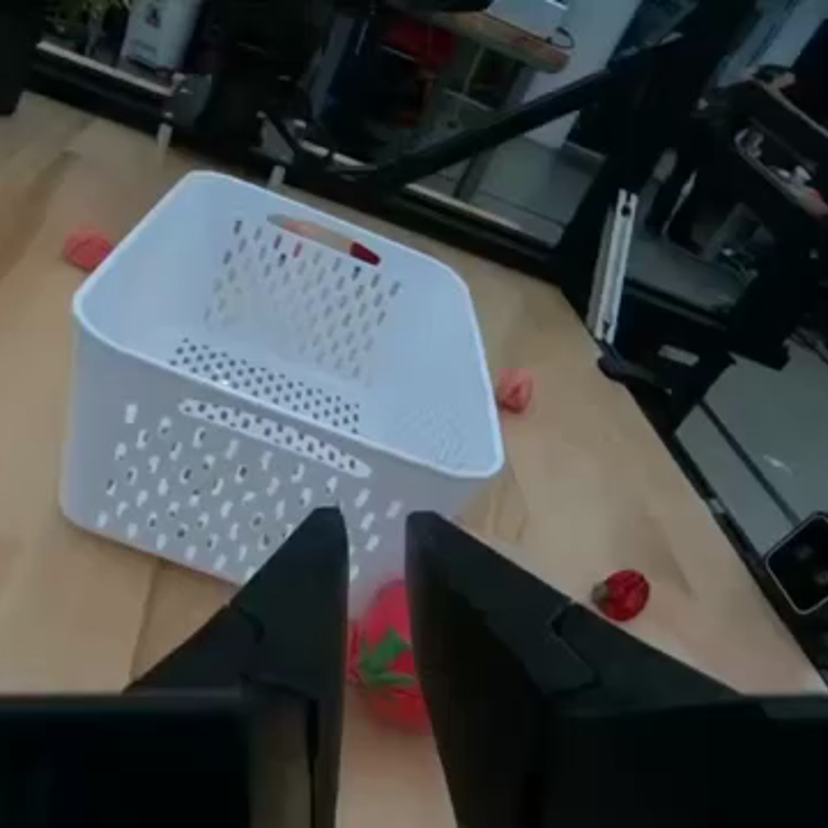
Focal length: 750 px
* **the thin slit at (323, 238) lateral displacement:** left 0.4cm
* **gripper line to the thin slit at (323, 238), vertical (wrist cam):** up 1.0cm
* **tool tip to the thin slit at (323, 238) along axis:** 31.9cm
